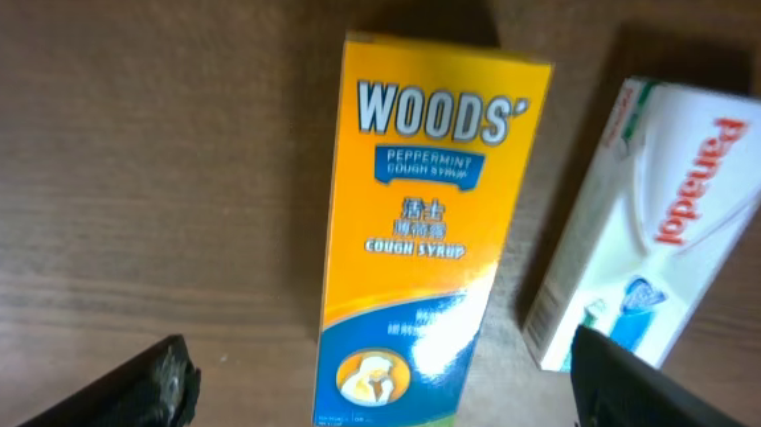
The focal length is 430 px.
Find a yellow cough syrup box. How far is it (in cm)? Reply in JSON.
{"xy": [441, 102], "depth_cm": 11.7}
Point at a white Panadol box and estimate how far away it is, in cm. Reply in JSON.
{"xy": [691, 152], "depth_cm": 14.3}
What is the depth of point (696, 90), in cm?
13.8
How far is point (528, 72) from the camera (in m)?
0.114
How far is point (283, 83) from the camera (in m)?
0.155
